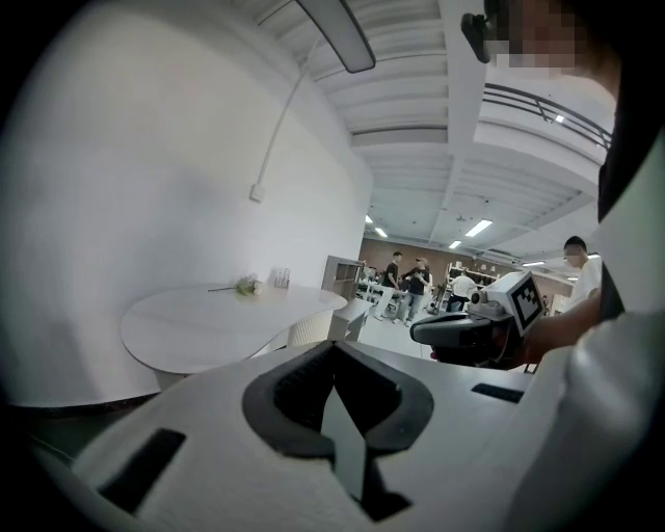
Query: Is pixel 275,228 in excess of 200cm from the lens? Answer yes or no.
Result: no
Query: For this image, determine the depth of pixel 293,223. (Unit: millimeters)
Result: Looks like 1262mm.
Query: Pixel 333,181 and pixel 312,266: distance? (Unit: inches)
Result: Roughly 38.0in.
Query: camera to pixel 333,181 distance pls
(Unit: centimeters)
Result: Roughly 160.9cm from the viewpoint.
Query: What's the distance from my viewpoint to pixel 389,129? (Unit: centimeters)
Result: Roughly 148.1cm from the viewpoint.
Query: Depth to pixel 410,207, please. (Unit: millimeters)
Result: 3572mm from the camera.
